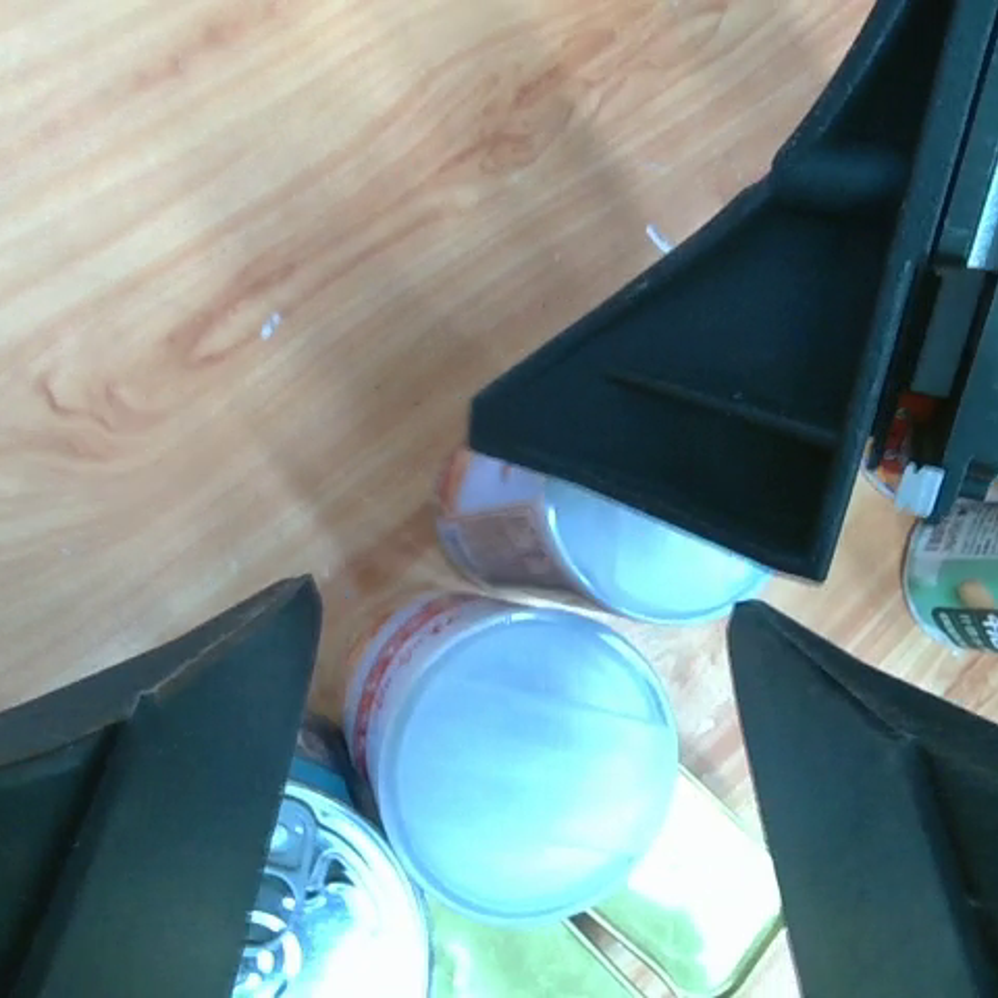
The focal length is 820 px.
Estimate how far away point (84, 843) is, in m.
0.073
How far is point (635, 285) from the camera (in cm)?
14.1
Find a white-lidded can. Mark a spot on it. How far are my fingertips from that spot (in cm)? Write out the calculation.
Where the fingertips would meet: at (520, 607), depth ≈ 14.9 cm
White-lidded can: at (514, 732), depth ≈ 16.7 cm
Ahead = object depth − fingertip depth = 16.7 − 14.9 = 1.8 cm
Right of the fingertips ≈ -0.1 cm
Down from the fingertips ≈ 2.8 cm
Distance = √(ahead² + right² + down²) = √(1.8² + (-0.1)² + 2.8²) = 3.3 cm
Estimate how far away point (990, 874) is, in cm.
6.6
